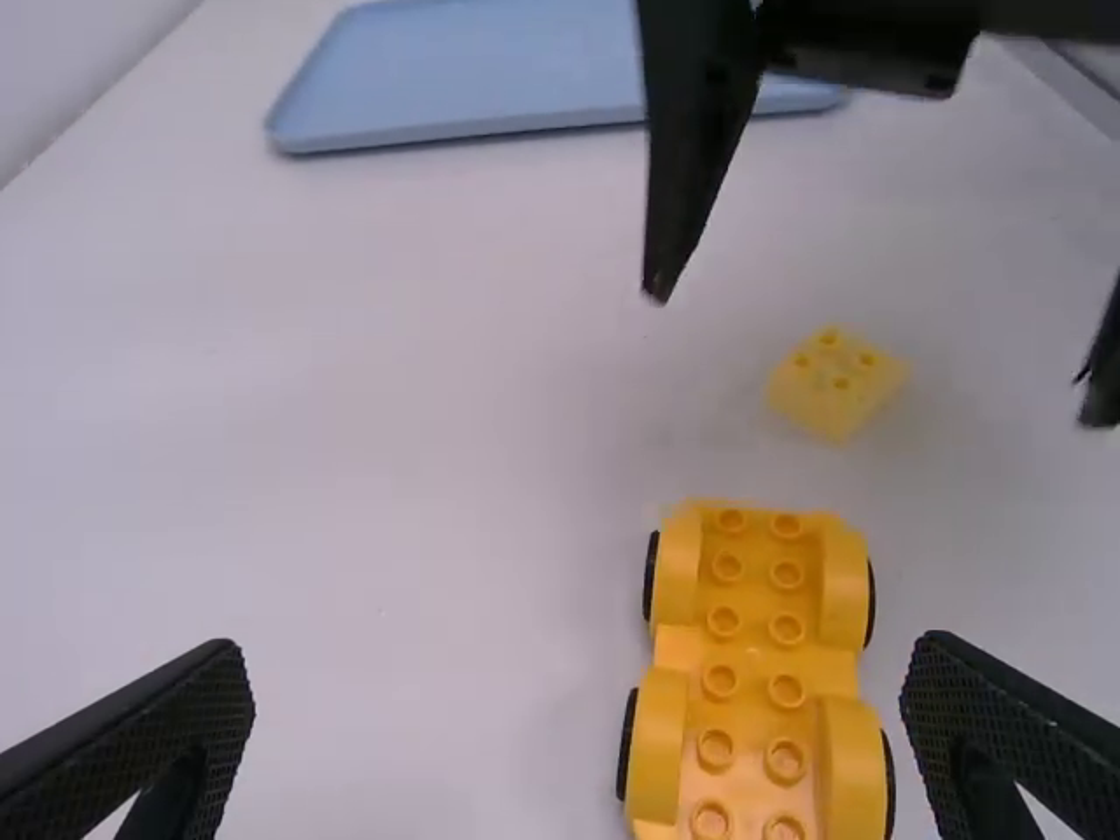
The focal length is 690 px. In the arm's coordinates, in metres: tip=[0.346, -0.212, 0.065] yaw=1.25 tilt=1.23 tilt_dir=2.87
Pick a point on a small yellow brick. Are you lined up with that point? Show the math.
Small yellow brick: at (835, 382)
Spot straight below the gripper: (630, 823)
Error right in the picture ~ 0.080 m
Error up in the picture ~ 0.136 m
Picture right, in the arm's axes = (cos(yaw), sin(yaw)) = (cos(1.25), sin(1.25)) = (0.315, 0.949)
Picture up, in the arm's axes = (-sin(yaw), cos(yaw)) = (-0.949, 0.315)
Move = error right * picture right + error up * picture up = 0.080 * (0.315, 0.949) + 0.136 * (-0.949, 0.315) = (-0.104, 0.119) m
Goal = tip + move = (0.346, -0.212) + (-0.104, 0.119) = (0.242, -0.093) m
Length of the move = sqrt((-0.104)**2 + 0.119**2) = 0.158 m
Lined up (within 0.02 m)? 0.158 >= 0.02, so no
